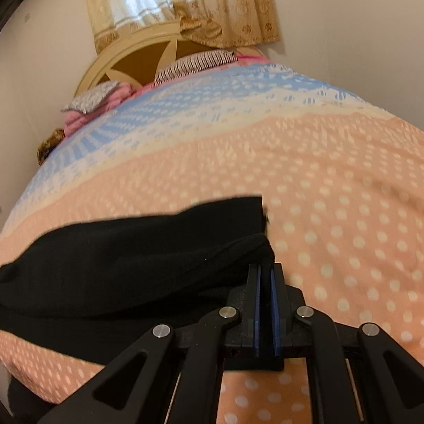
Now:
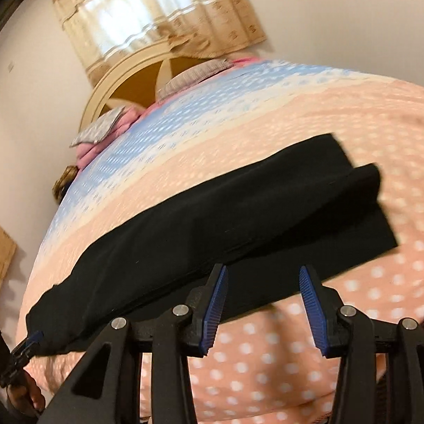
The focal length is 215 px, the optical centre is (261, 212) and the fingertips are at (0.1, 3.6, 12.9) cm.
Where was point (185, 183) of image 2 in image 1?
[112, 207]
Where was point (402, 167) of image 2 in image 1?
[336, 266]
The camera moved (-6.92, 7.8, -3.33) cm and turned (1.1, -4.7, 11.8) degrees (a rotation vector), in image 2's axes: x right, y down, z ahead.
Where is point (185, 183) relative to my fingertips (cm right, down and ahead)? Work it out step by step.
Same point in image 1: (112, 207)
Lens distortion: too large to triangulate
Depth by eye ≈ 31.6 cm
Right of the camera ≈ -11.8 cm
Down from the camera ≈ -4.5 cm
Offset = (right, down, depth) - fingertips = (-11.8, -4.5, 31.6) - (0.1, 3.6, 12.9) = (-11.9, -8.1, 18.7) cm
Would closing now pinch that exact spot? no
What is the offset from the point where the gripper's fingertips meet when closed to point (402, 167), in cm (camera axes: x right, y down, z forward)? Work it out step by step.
Same point in image 1: (336, 266)
Lens distortion: too large to triangulate
Depth by eye ≈ 18.5 cm
Right of the camera ≈ 14.8 cm
Down from the camera ≈ -4.7 cm
Offset = (right, down, depth) - fingertips = (14.8, -4.7, 18.5) - (0.1, 3.6, 12.9) = (14.7, -8.3, 5.6) cm
Would closing now pinch that exact spot? no
